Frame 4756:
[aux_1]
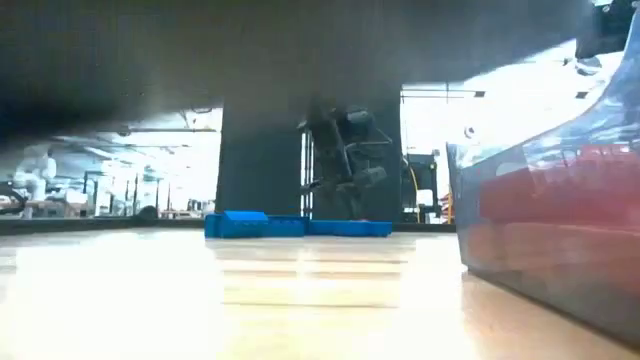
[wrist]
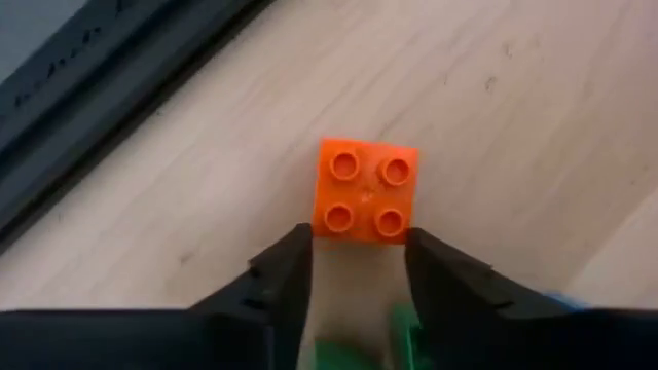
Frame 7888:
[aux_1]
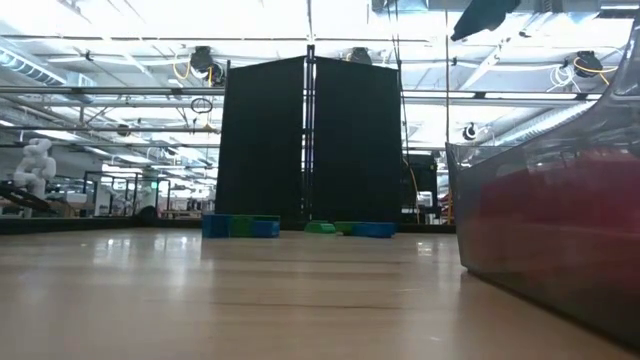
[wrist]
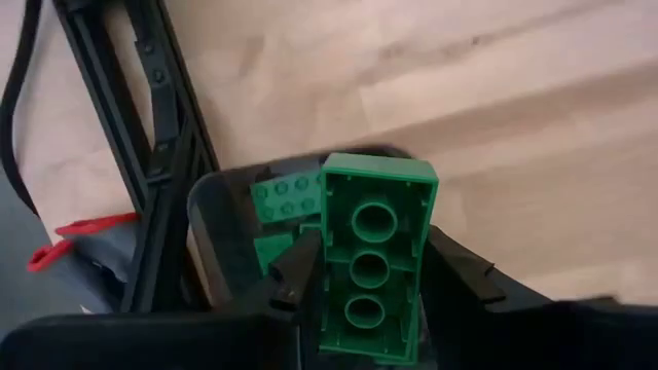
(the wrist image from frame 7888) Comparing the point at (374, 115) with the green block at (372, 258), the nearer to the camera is the green block at (372, 258).
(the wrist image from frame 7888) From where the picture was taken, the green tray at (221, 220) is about 0.277 m away.
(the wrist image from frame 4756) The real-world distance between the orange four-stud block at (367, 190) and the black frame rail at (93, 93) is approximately 0.093 m.
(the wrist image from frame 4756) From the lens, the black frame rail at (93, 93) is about 0.105 m away.
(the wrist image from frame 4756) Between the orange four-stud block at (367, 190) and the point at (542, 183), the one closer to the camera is the orange four-stud block at (367, 190).
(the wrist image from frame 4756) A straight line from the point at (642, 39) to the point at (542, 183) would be 0.074 m long.
